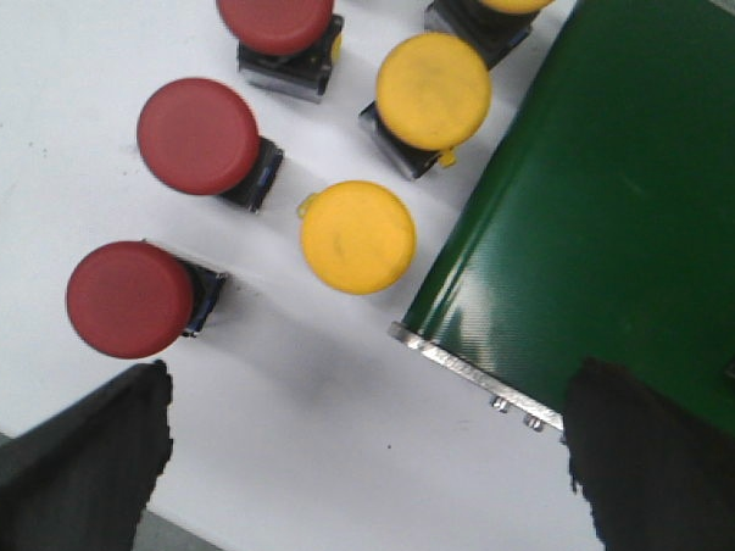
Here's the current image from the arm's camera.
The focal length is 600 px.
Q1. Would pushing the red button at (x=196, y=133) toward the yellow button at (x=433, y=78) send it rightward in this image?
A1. yes

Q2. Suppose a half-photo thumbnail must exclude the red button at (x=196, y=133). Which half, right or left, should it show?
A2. right

